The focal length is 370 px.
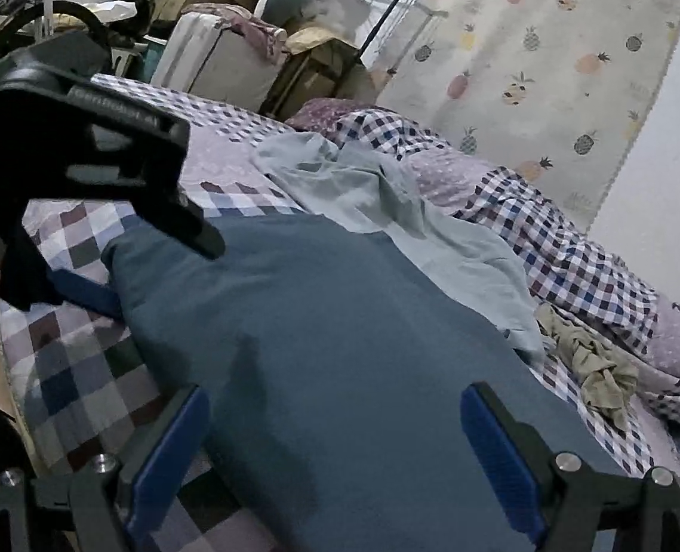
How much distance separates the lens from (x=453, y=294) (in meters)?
0.53

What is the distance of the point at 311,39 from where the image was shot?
4.451 feet

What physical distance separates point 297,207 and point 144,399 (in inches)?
12.51

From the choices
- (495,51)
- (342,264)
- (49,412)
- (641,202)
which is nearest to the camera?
(49,412)

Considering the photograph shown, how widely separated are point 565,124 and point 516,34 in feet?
1.57

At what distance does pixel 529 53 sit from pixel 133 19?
1794mm

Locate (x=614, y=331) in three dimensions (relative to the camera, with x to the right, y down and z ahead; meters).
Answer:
(0.712, 0.137, 0.752)

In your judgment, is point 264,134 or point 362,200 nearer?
point 362,200

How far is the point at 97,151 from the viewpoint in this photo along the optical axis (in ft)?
0.37

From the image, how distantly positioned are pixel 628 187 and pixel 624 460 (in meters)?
1.20

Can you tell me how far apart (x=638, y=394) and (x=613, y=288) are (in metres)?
0.32

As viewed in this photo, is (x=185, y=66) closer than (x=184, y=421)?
No

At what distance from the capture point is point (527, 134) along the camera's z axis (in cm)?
129.9

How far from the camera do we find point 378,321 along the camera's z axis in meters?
0.29

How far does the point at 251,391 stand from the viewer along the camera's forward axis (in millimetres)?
181

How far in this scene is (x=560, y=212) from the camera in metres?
1.14

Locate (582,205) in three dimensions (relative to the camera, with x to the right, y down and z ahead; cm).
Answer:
(96.1, -28.6, 121.2)

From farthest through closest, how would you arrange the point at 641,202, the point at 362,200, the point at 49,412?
the point at 641,202, the point at 362,200, the point at 49,412

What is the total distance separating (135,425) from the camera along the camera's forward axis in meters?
0.17

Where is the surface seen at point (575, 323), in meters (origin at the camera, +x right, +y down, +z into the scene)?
(0.603, 0.117, 0.798)

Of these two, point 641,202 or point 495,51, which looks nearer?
point 641,202

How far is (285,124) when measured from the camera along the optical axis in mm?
1057

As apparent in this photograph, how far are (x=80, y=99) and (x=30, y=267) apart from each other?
0.11 m
